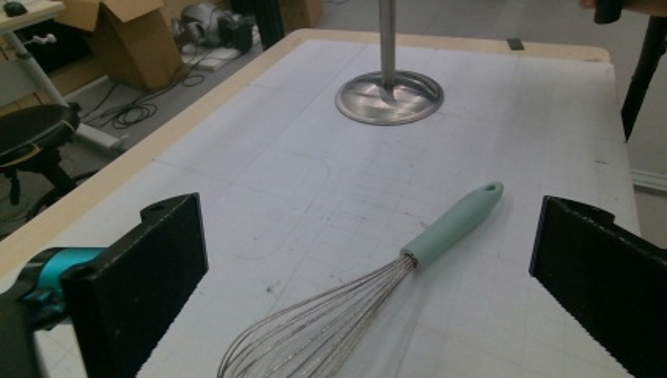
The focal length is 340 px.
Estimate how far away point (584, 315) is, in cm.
7.6
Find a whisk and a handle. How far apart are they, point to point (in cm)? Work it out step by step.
Whisk: at (299, 342), depth ≈ 24.8 cm
Handle: at (469, 211), depth ≈ 29.0 cm
Gap across the image ≈ 16.8 cm
Depth gap = 29.0 - 24.8 = 4.2 cm
Total distance = √(gap across the image² + depth gap²) = √(16.8² + 4.2²) = 17.3 cm
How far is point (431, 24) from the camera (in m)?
2.26
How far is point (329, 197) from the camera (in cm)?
35.1
